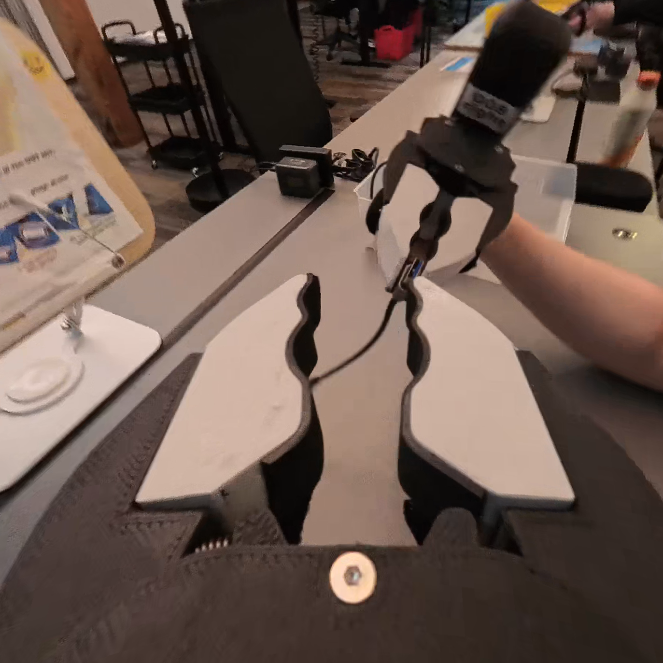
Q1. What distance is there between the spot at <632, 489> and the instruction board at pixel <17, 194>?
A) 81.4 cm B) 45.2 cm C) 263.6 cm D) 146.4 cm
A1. B)

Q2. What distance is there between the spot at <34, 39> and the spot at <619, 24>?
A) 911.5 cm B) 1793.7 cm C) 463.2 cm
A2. C)

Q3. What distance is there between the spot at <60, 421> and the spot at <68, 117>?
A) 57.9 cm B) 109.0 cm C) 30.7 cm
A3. C)

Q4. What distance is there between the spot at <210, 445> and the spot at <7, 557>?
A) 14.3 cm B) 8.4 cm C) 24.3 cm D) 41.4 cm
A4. D)

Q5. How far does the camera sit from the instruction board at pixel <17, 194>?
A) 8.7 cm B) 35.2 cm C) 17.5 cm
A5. B)

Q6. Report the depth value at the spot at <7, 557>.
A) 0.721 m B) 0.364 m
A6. B)

